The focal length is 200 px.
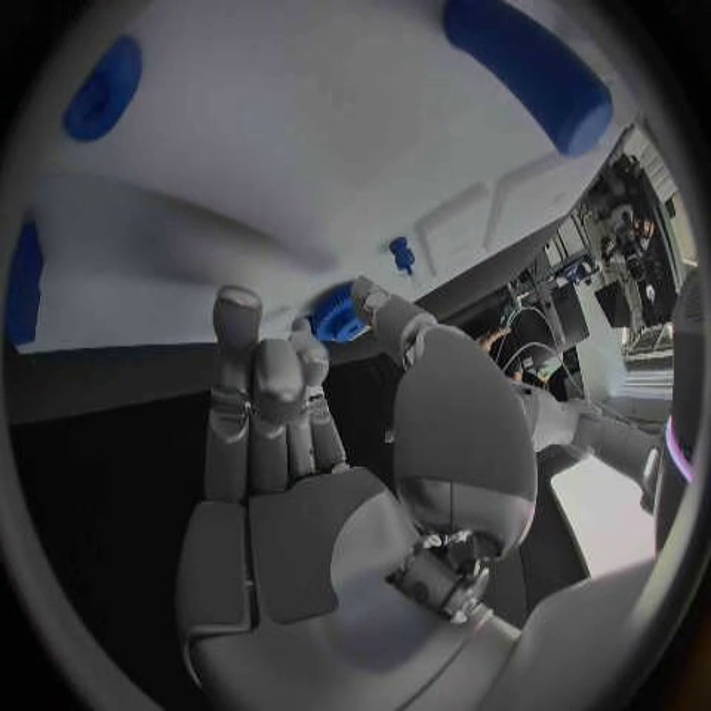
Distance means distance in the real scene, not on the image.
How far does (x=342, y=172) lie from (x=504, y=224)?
0.545ft

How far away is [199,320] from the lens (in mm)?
112

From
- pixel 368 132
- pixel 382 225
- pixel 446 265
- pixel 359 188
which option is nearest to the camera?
pixel 368 132

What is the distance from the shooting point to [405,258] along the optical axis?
125 millimetres

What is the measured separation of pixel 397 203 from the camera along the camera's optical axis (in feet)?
0.309

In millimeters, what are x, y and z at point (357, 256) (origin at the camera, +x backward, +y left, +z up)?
(-128, -5, 53)

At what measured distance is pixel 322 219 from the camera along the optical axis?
0.284 feet

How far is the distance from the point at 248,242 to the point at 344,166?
0.050 metres

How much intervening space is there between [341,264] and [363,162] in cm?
6.7

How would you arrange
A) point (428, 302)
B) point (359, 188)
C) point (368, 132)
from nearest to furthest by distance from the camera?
point (368, 132)
point (359, 188)
point (428, 302)

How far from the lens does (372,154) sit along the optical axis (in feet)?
0.204

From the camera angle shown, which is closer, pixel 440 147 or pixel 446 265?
pixel 440 147

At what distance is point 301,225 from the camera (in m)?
0.085

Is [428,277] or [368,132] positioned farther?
[428,277]

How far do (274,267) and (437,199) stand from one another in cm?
10.1

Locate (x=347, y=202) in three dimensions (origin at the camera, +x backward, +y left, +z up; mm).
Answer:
(-82, 1, 56)

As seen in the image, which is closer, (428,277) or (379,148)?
(379,148)

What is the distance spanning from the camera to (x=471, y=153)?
0.227 ft

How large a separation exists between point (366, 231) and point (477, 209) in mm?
81

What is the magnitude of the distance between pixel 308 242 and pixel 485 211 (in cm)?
12.5

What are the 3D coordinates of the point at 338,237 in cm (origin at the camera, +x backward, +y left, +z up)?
(-10.4, 0.6, 5.2)

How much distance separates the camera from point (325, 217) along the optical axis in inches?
3.38

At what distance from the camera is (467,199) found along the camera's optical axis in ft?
0.326
